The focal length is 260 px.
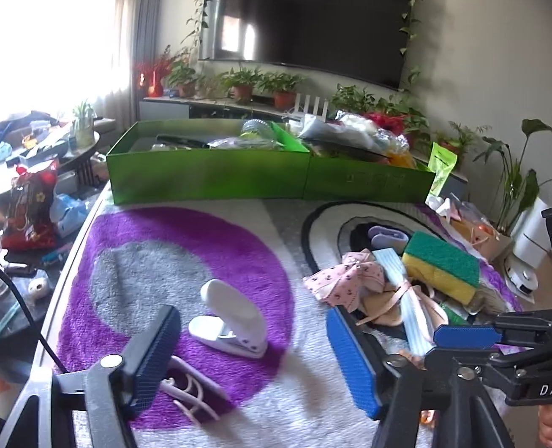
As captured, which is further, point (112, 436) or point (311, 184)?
point (311, 184)

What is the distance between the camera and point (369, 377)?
6.7 centimetres

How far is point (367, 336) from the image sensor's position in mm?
87

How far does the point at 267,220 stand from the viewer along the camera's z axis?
0.313 meters

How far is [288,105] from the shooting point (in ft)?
5.381

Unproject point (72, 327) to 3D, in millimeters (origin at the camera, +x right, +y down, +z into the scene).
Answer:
(-158, 79, 145)

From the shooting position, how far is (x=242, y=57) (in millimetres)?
1699

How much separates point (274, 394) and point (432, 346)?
13.1 cm

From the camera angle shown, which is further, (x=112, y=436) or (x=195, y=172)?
(x=195, y=172)

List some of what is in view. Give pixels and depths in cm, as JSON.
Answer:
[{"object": "lilac clip", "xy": [388, 237], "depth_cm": 29.1}, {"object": "red bag", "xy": [31, 206], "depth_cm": 39.7}, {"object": "white hole punch", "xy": [229, 319], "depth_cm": 14.9}, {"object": "pink clip", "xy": [189, 391], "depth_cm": 12.6}]

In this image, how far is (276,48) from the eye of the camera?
1.567 meters

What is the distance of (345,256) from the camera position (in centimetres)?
26.5

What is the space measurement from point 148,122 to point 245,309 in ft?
1.361

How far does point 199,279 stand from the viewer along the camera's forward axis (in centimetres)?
21.8

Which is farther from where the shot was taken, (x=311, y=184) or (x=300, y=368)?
(x=311, y=184)

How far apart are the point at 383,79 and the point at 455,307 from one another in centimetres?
162.0

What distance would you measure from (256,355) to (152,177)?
0.789ft

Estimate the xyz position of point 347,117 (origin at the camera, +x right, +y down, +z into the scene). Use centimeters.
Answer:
(13.3, -19.6, 44.0)
